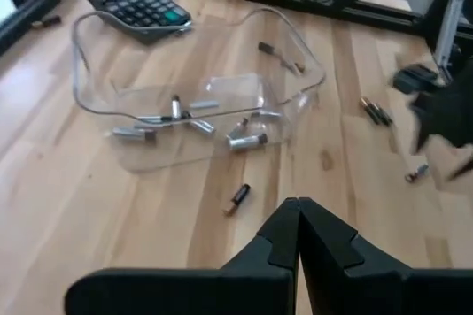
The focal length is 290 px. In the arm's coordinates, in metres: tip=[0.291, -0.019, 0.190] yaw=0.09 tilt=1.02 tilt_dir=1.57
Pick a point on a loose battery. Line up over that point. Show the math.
Loose battery: pixel (237, 196)
Where the gripper would land: (253, 314)
Offset right in the image ≈ -0.025 m
Offset up in the image ≈ 0.121 m
Image right, in the arm's axes = (cos(yaw), sin(yaw)) = (cos(0.09), sin(0.09)) = (0.996, 0.090)
Image up, in the arm's axes = (-sin(yaw), cos(yaw)) = (-0.090, 0.996)
Move = offset right × image right + offset up × image up = -0.025 × (0.996, 0.090) + 0.121 × (-0.090, 0.996) = (-0.036, 0.118) m
Target = tip + move = (0.291, -0.019) + (-0.036, 0.118) = (0.255, 0.099) m
Length of the move = √((-0.036)² + 0.118²) = 0.123 m
Lined up before the move (within 0.02 m)? 0.123 ≥ 0.02, so no
